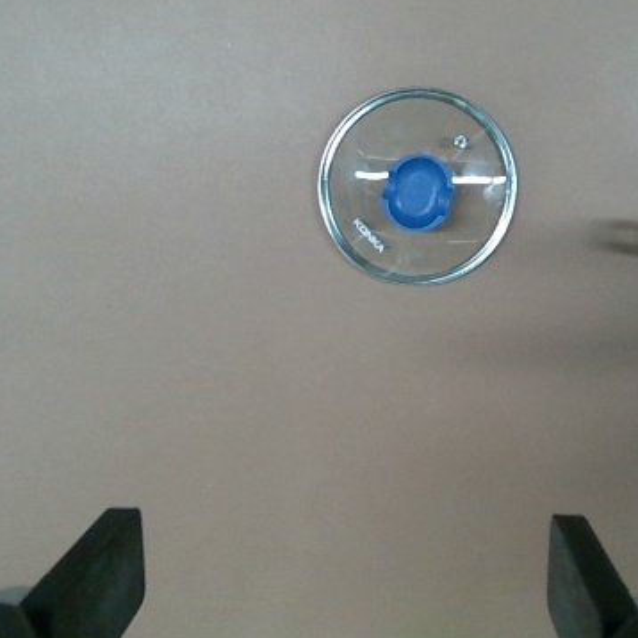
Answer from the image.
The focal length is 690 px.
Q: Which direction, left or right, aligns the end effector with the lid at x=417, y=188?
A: Right.
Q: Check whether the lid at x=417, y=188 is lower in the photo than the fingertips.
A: No.
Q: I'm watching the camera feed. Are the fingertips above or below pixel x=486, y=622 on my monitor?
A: Above.
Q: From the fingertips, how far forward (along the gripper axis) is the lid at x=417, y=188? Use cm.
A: Approximately 39.8 centimeters.
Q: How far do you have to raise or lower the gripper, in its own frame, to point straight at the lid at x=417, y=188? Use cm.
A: 11.1 centimeters up.
